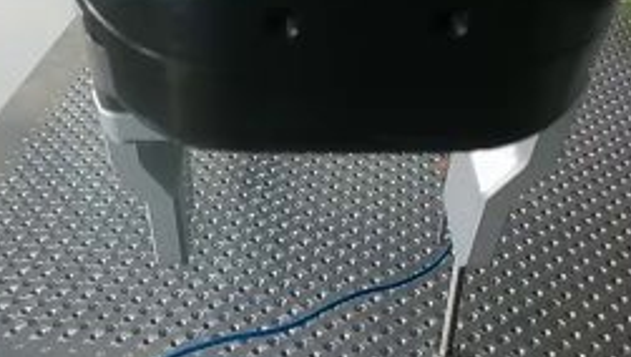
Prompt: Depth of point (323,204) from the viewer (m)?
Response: 0.669 m

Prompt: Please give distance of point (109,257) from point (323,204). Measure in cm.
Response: 18.8 cm

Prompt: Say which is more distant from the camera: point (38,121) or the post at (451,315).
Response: point (38,121)

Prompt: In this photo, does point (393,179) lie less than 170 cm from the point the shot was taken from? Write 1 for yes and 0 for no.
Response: 1

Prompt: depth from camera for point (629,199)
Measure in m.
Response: 0.677 m

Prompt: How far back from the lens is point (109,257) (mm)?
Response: 611 mm

